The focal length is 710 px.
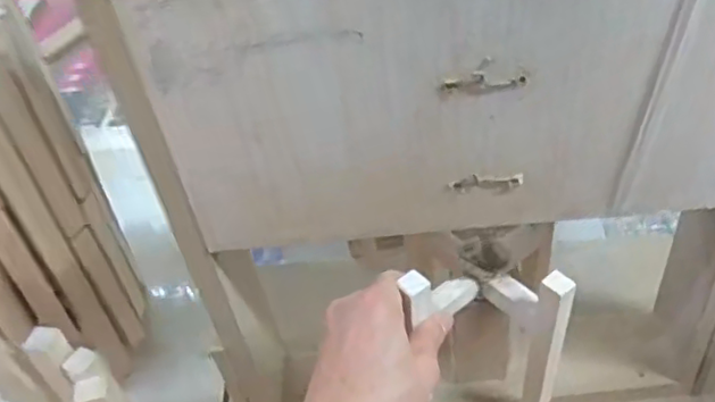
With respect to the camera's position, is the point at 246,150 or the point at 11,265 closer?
the point at 246,150

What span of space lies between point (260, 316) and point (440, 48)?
0.332 metres

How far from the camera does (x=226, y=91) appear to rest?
1.253ft

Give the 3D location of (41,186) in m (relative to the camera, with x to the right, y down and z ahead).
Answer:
(-0.225, -0.009, 0.566)

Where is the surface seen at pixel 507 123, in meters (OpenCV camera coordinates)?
(0.086, -0.045, 0.396)

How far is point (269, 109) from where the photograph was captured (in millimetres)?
392

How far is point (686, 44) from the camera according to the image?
361 mm

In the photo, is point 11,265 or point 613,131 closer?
point 613,131

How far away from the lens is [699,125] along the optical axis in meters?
0.400

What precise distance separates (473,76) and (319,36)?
0.268 ft

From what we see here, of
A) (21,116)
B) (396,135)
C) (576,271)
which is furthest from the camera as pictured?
(576,271)

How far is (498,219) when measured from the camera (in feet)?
1.463

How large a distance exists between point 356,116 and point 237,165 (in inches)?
2.90

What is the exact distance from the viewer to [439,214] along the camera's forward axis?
44.4cm

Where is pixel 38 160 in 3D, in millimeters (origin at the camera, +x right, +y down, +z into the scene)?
(-222, -28, 554)

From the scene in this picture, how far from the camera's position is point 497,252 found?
0.530m

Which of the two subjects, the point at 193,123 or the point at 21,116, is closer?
the point at 193,123

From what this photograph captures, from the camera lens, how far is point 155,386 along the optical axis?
70.5 cm

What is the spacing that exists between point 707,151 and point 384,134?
20.2cm

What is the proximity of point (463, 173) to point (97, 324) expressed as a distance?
0.400 m

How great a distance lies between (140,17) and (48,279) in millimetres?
322

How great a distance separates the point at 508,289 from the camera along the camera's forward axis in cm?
52.1

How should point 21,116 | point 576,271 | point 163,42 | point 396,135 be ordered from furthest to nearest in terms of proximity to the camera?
point 576,271 → point 21,116 → point 396,135 → point 163,42
